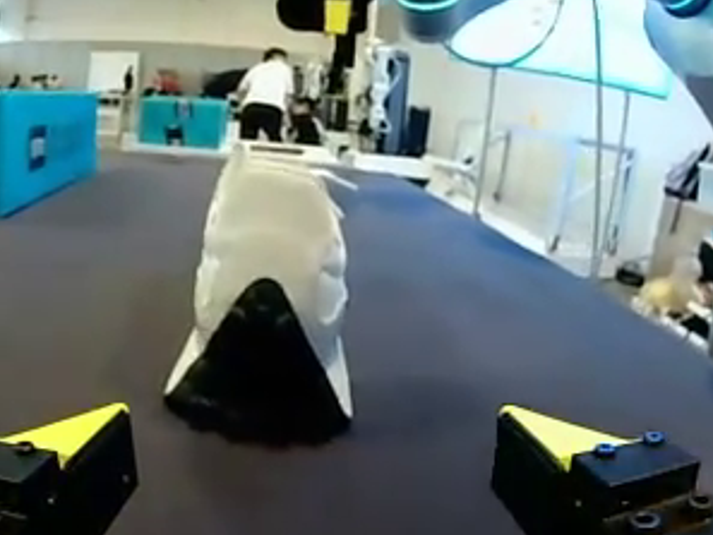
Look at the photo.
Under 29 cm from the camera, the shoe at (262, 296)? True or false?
true
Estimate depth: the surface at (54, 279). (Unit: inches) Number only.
13.6
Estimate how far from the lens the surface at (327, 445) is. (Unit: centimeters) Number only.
22.8
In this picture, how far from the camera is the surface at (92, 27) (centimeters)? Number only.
616.2
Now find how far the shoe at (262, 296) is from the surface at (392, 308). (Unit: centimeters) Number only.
21.0
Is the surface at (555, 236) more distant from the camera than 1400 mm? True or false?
true
